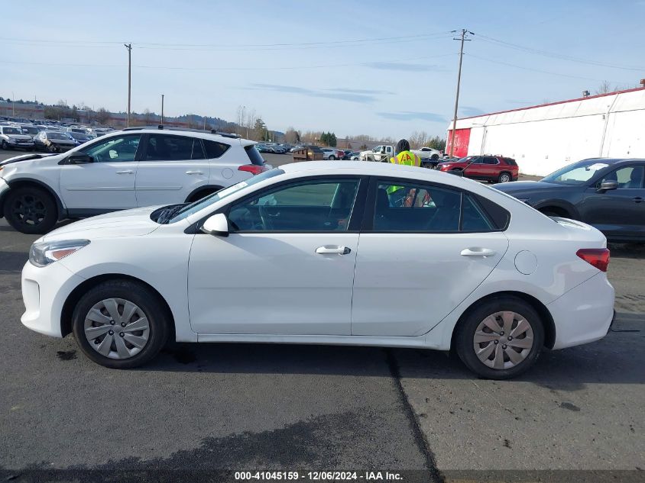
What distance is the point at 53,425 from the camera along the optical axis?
329 cm

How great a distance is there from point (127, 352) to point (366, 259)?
6.40 ft

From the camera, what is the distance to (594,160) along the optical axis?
31.6 feet

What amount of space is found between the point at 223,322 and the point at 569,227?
2942 mm

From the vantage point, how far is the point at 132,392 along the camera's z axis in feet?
12.2

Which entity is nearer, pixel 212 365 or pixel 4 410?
pixel 4 410

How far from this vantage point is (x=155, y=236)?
13.1 feet

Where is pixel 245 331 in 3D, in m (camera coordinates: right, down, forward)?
(-0.59, 0.69, 4.03)

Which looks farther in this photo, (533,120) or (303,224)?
(533,120)

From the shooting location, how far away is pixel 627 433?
3511mm

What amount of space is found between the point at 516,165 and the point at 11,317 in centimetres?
3121

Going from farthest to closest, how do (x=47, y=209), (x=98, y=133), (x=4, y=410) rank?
(x=98, y=133)
(x=47, y=209)
(x=4, y=410)

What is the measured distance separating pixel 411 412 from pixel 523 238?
1580mm

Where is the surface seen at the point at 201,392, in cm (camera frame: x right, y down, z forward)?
(-87, 109, 379)

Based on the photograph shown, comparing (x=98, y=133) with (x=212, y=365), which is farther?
(x=98, y=133)

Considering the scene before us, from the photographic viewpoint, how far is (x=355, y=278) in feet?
12.9

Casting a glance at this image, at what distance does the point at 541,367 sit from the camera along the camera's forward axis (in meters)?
4.49

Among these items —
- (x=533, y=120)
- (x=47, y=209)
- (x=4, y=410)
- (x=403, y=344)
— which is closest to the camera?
(x=4, y=410)

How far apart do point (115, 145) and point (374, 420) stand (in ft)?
22.5

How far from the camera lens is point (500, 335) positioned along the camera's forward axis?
4.08 meters

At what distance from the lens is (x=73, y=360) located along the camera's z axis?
13.8ft

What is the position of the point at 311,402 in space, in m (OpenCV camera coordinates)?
(-0.08, 1.14, 3.72)

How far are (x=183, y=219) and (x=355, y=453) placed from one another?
2.17 meters
